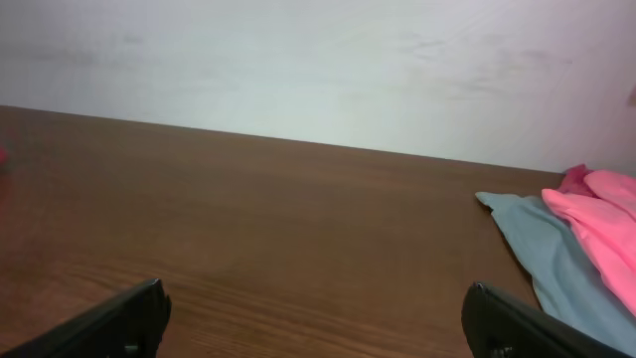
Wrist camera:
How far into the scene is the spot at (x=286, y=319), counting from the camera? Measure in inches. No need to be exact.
11 in.

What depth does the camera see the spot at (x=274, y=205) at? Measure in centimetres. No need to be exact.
Roughly 45 cm.

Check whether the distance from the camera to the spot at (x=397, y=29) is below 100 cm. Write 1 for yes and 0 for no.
1

